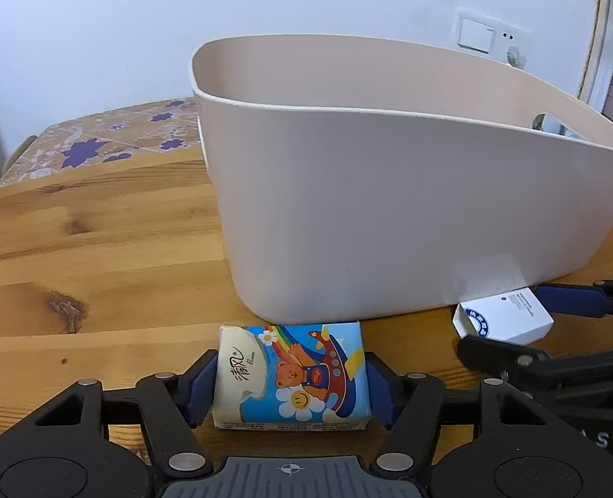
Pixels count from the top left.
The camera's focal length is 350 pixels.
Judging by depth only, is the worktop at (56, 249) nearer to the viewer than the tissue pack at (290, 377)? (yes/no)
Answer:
no
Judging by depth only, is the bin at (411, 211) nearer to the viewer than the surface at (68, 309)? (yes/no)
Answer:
yes
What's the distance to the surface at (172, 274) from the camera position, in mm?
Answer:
about 204 mm
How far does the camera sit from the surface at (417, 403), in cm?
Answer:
about 8.2 cm
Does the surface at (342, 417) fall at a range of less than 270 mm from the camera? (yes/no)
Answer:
yes
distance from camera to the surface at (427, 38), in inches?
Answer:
about 18.9 in
